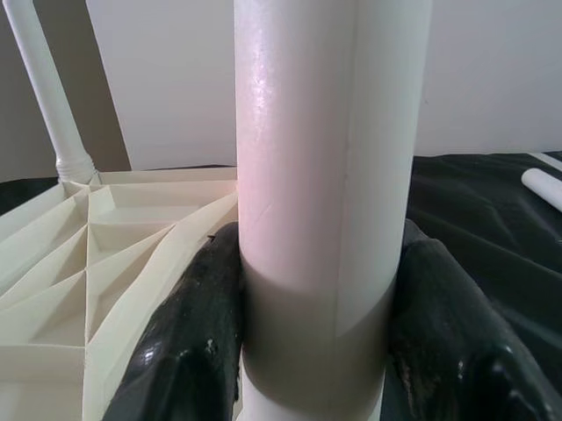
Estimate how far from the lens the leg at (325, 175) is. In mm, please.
about 62 millimeters

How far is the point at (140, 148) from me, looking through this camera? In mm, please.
about 596 millimeters

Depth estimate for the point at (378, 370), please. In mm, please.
about 77 millimeters

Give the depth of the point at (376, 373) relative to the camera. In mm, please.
about 77 millimeters

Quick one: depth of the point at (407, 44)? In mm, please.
about 60 millimeters

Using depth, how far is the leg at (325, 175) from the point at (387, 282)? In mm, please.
about 26 millimeters

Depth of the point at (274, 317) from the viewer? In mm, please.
about 71 millimeters

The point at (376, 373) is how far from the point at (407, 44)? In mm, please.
about 66 millimeters

